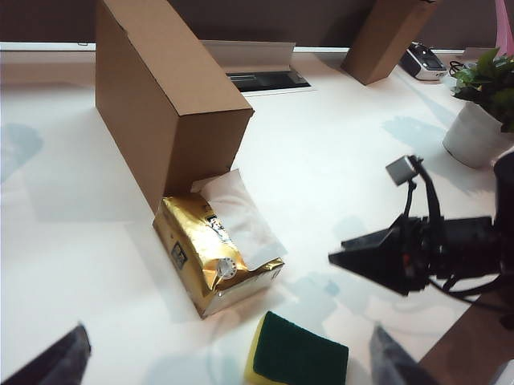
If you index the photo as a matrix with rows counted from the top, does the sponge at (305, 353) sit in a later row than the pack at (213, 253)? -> yes
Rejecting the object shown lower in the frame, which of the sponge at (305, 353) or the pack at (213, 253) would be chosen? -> the pack
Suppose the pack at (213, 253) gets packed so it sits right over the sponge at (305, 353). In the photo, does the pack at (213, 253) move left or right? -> right
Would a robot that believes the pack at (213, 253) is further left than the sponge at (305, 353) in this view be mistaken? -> no
